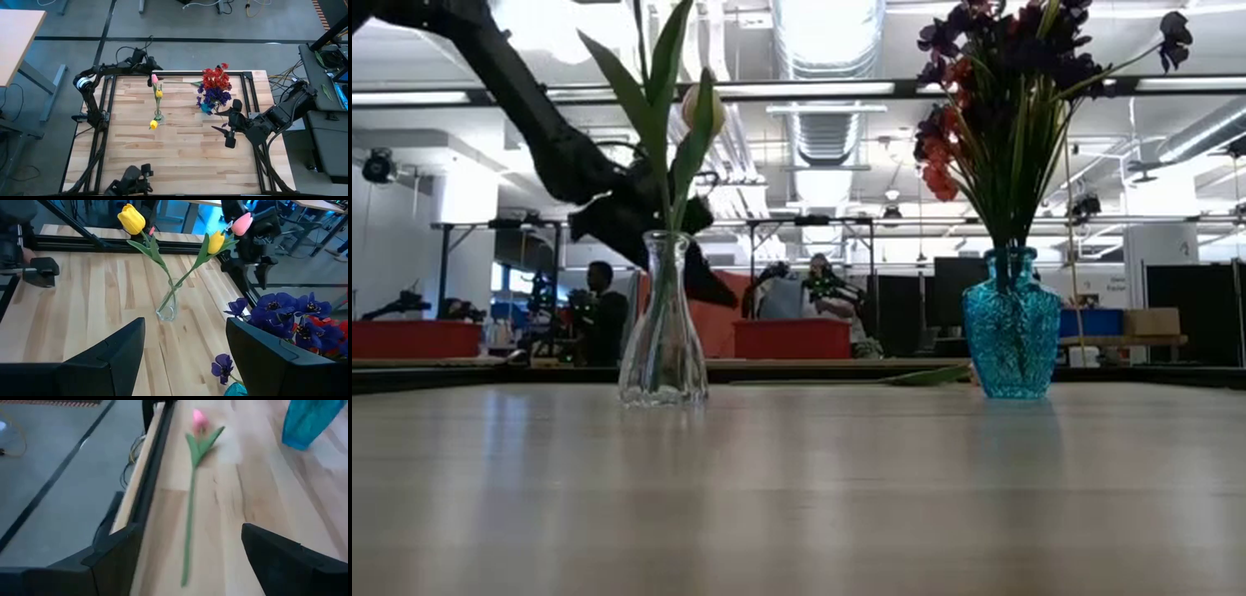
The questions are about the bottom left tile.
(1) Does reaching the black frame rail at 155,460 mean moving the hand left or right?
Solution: left
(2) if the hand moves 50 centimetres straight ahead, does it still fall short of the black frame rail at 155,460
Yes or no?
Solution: no
